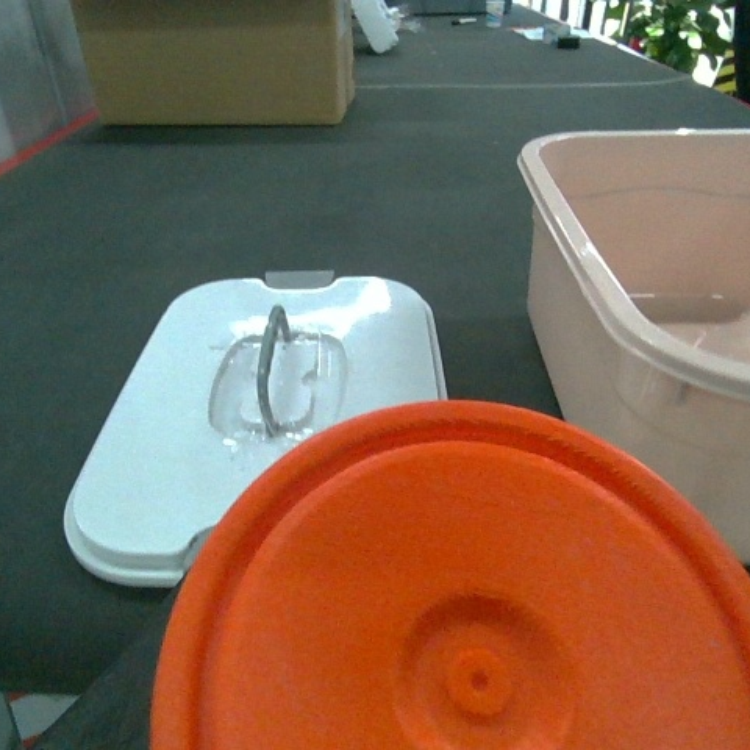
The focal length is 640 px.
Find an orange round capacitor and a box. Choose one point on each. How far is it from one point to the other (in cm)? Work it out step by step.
Orange round capacitor: at (461, 594), depth: about 7.8 cm
Box: at (680, 392), depth: about 25.6 cm
Offset in the image plane: about 12.3 cm
Depth offset = 25.6 - 7.8 = 17.8 cm
Straight-line distance = sqrt(offset in the image plane^2 + depth offset^2) = sqrt(12.3^2 + 17.8^2) = 21.6 cm
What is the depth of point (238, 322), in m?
0.544
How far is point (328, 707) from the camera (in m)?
0.073
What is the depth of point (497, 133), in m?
1.071
